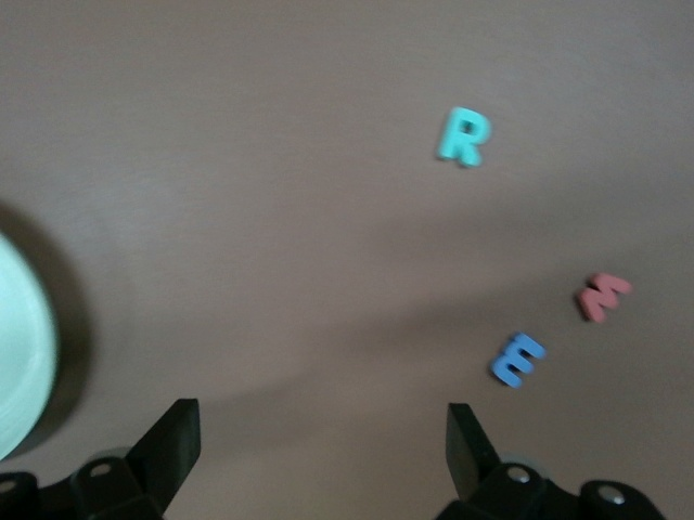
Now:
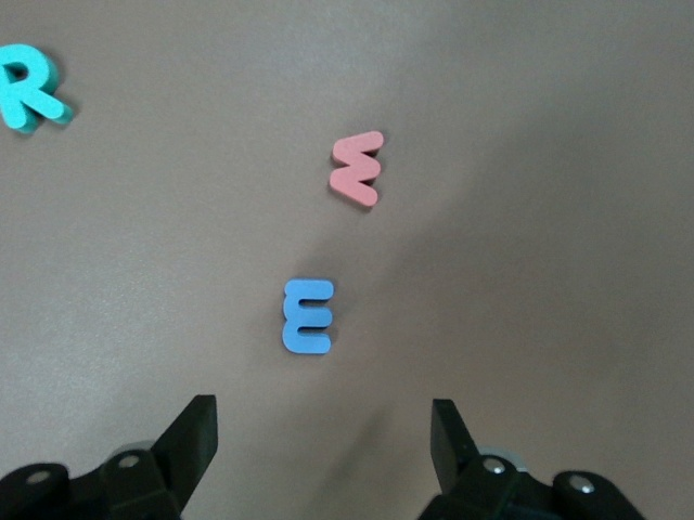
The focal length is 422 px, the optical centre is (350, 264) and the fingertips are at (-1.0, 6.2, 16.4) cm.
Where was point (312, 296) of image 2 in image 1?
[529, 350]
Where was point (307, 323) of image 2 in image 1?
[515, 364]
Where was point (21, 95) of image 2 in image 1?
[459, 141]
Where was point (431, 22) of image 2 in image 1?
out of view
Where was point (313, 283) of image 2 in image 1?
[534, 344]
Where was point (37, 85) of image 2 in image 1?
[472, 140]
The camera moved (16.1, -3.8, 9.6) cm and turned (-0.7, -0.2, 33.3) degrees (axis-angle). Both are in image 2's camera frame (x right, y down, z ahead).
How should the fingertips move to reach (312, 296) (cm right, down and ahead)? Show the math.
Match in image 1: (529, 350)
Lens distortion: small
Corrected for the turn = (529, 350) rotated by (0.7, 0.2, -33.3) degrees = (547, 232)
Disparity in x = 547 - 312 = 235 px
Pixels from centre = 547 - 350 = 197 px
Depth = (focal length · move right - pixels from centre · move ahead) / disparity = (422 · 16.1 - 197 · 9.6) / 235 = (6794.2 - 1891.2) / 235 = 4903 / 235 = 20.9 cm
Right of the camera = (x - centre x) · depth / focal length = (312 - 350) · 20.9 / 422 = -1.9 cm
Down from the camera = (y - centre y) · depth / focal length = (296 - 264) · 20.9 / 422 = 1.6 cm
From the fingertips = (right, down, depth) - fingertips = (-1.9, 1.6, 20.9) - (-1.0, 6.2, 16.4) = (-0.9, -4.6, 4.5) cm
Would the fingertips close on that exact spot? no
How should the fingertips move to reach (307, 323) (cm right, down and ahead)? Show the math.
Match in image 1: (515, 364)
Lens distortion: small
Corrected for the turn = (515, 364) rotated by (0.7, 0.2, -33.3) degrees = (543, 252)
Disparity in x = 543 - 307 = 236 px
Pixels from centre = 543 - 350 = 193 px
Depth = (focal length · move right - pixels from centre · move ahead) / disparity = (422 · 16.1 - 193 · 9.6) / 236 = (6794.2 - 1852.8) / 236 = 4941.4 / 236 = 20.9 cm
Right of the camera = (x - centre x) · depth / focal length = (307 - 350) · 20.9 / 422 = -2.1 cm
Down from the camera = (y - centre y) · depth / focal length = (323 - 264) · 20.9 / 422 = 2.9 cm
From the fingertips = (right, down, depth) - fingertips = (-2.1, 2.9, 20.9) - (-1.0, 6.2, 16.4) = (-1.1, -3.3, 4.5) cm
Would the fingertips close on that exact spot? no
